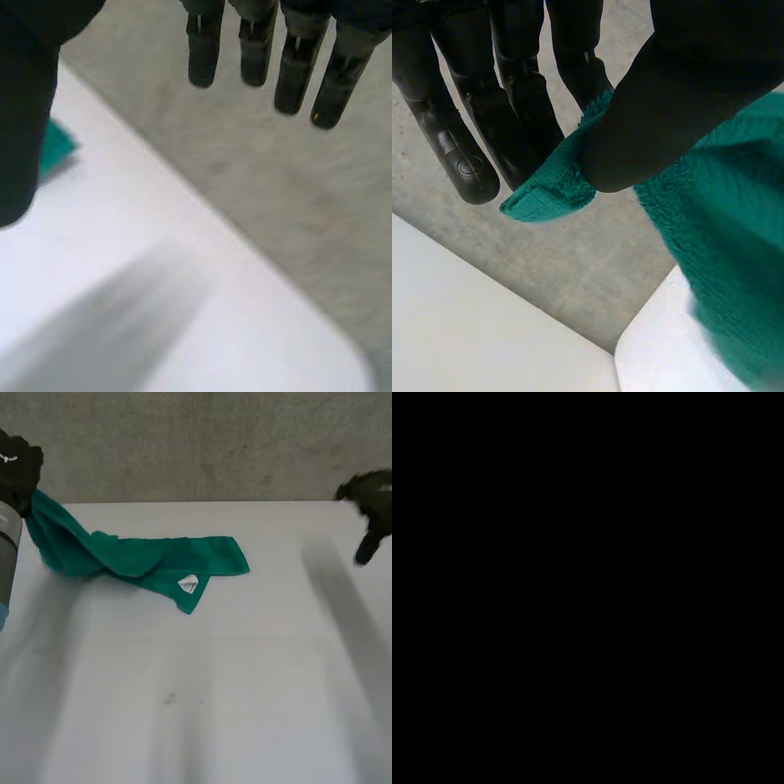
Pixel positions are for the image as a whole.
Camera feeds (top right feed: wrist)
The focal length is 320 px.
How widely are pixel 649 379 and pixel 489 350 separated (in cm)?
25.3

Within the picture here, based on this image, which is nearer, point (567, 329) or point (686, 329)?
point (686, 329)

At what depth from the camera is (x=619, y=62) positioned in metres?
0.585

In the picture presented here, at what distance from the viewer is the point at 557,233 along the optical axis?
0.630m

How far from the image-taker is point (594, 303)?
0.658 meters

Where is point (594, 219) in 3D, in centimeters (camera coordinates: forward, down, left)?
(62.9, 4.5, -1.1)

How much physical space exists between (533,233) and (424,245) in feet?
0.680

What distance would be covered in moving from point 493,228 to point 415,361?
293 millimetres

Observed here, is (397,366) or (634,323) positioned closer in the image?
(397,366)

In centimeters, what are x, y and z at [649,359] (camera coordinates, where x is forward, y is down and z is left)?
(53.6, 27.2, -10.2)

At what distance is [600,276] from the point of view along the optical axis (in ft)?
2.131

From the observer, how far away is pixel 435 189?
60.2 cm

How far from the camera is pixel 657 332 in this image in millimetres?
564

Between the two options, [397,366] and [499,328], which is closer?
[397,366]

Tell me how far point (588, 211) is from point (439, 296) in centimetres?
30.1

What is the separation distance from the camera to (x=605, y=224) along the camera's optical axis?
2.074 ft

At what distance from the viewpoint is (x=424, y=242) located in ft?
1.932
